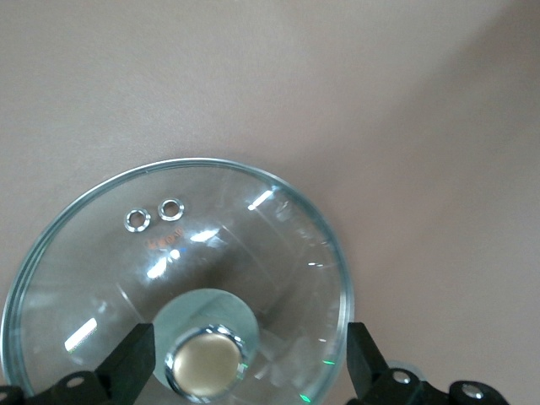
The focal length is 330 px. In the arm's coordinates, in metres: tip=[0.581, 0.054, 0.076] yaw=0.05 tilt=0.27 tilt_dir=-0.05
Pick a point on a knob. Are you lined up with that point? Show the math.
Knob: pixel (205, 364)
Spot straight below the gripper: (229, 278)
Gap right in the image ≈ -0.023 m
Gap up in the image ≈ -0.030 m
Image right, in the arm's axes = (cos(yaw), sin(yaw)) = (cos(0.05), sin(0.05)) = (0.999, 0.050)
Image up, in the arm's axes = (-sin(yaw), cos(yaw)) = (-0.050, 0.999)
Move = gap right × image right + gap up × image up = -0.023 × (0.999, 0.050) + (-0.030) × (-0.050, 0.999) = (-0.021, -0.031) m
Target = tip + move = (0.581, 0.054) + (-0.021, -0.031) = (0.560, 0.023) m
Length of the move = √((-0.021)² + (-0.031)²) = 0.037 m
Lined up (within 0.02 m)? 0.037 ≥ 0.02, so no
